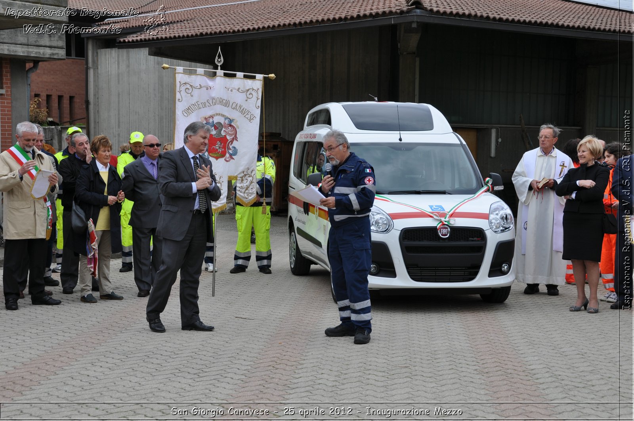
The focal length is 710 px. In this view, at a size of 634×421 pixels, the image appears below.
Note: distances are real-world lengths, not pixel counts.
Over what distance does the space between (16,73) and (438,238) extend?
12.0m

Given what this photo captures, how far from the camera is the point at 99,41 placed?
27.4 metres

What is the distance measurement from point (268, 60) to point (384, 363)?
19.5 m

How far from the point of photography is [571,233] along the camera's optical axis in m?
8.45

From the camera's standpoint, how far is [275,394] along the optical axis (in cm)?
516

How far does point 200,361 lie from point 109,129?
23185mm

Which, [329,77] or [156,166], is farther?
[329,77]

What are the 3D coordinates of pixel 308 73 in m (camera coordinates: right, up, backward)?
(-0.29, 4.61, -23.84)

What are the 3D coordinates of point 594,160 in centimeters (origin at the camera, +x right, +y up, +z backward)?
(333, 60, -848)

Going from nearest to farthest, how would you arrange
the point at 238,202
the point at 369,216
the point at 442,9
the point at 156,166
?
1. the point at 369,216
2. the point at 156,166
3. the point at 238,202
4. the point at 442,9

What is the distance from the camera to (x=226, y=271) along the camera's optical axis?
11.8m

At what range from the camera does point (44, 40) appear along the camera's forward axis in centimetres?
1633

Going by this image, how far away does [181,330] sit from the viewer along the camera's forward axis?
735cm

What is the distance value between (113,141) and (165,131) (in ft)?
8.40

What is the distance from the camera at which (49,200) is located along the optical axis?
8.84 metres

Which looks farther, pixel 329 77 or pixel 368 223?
pixel 329 77

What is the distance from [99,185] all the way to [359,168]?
3.89m

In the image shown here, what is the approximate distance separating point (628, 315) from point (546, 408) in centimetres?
409

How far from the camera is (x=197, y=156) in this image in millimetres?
7164

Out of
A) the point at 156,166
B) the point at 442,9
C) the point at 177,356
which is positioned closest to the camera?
the point at 177,356

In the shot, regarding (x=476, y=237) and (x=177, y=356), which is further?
(x=476, y=237)

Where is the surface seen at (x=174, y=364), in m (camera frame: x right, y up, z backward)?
(-1.20, -1.30, -5.95)

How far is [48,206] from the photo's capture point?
8586 millimetres
